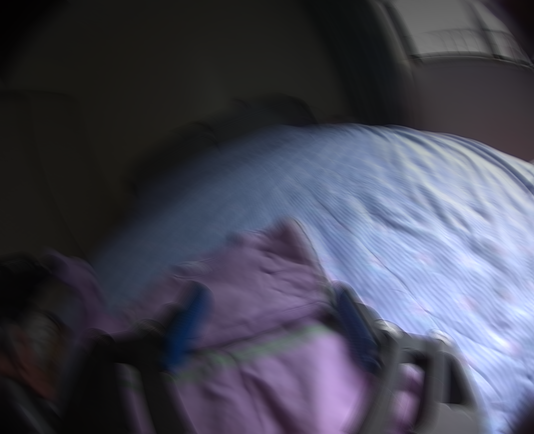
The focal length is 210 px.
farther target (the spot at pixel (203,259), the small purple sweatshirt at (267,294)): the spot at pixel (203,259)
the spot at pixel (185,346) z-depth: 0.076 meters
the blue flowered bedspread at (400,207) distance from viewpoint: 0.298 meters
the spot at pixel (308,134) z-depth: 1.254 meters
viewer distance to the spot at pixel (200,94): 1.699 meters
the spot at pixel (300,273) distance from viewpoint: 0.245 meters
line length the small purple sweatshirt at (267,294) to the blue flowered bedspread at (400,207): 0.260 meters
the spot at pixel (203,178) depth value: 1.106 meters
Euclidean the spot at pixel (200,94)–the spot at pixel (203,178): 1.299 meters
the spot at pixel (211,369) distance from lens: 0.185 meters
